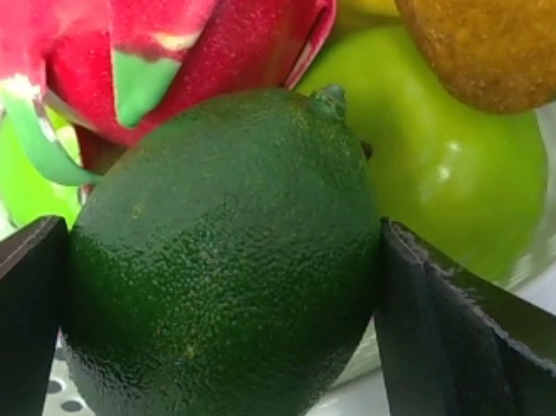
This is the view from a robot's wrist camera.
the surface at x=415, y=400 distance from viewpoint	12 cm.
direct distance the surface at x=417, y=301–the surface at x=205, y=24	7 cm.
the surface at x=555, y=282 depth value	13 cm.
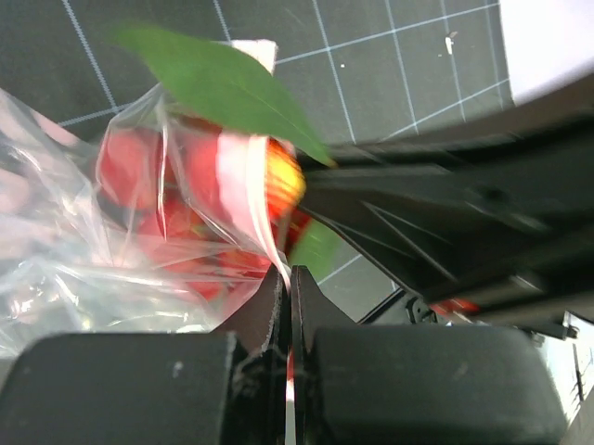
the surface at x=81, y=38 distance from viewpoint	25 cm.
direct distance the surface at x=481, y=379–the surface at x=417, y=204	10 cm.
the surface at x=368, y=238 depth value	16 cm.
